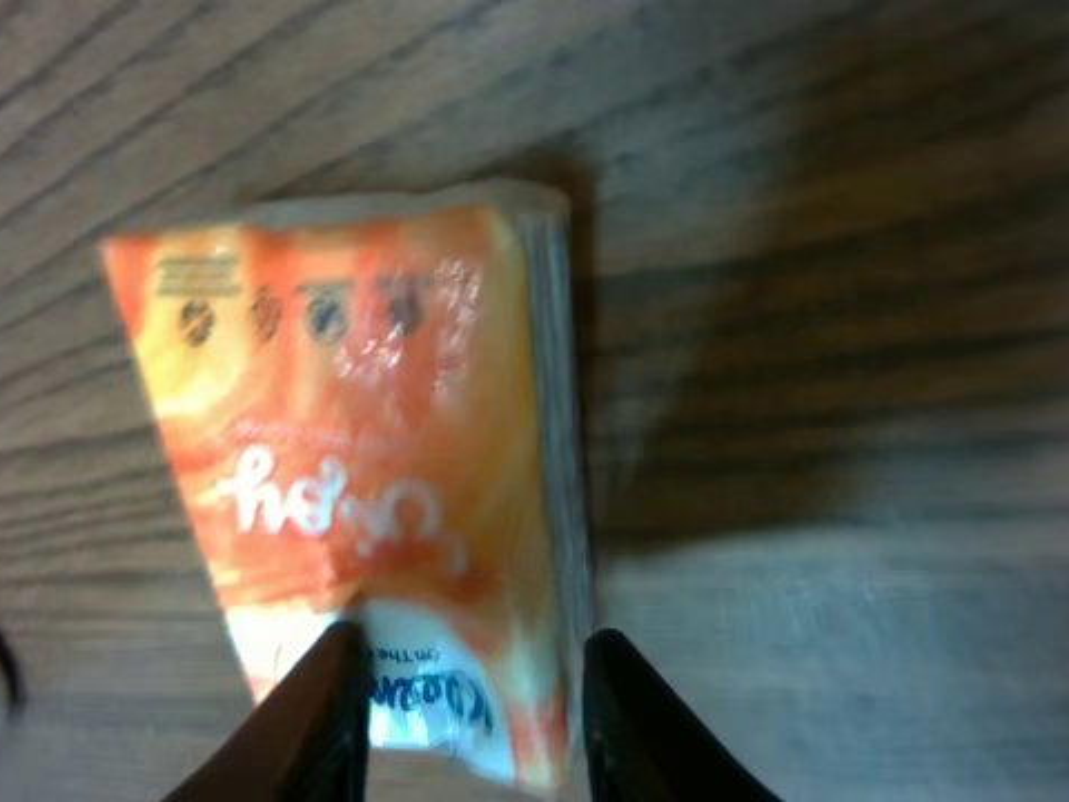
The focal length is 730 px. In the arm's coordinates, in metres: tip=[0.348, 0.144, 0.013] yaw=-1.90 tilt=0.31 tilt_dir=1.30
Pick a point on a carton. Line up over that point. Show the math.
Carton: at (366, 446)
Going straight down, the gripper lands at: (493, 662)
Gap right in the image ≈ -0.014 m
Gap up in the image ≈ 0.031 m
Image right, in the arm's axes = (cos(yaw), sin(yaw)) = (cos(-1.90), sin(-1.90)) = (-0.323, -0.946)
Image up, in the arm's axes = (-sin(yaw), cos(yaw)) = (0.946, -0.323)
Move = gap right * image right + gap up * image up = -0.014 * (-0.323, -0.946) + 0.031 * (0.946, -0.323) = (0.034, 0.003) m
New position = tip + move = (0.348, 0.144) + (0.034, 0.003) = (0.382, 0.147) m
Distance to move = sqrt(0.034^2 + 0.003^2) = 0.034 m
Lined up already (within 0.02 m)? 0.034 >= 0.02, so no
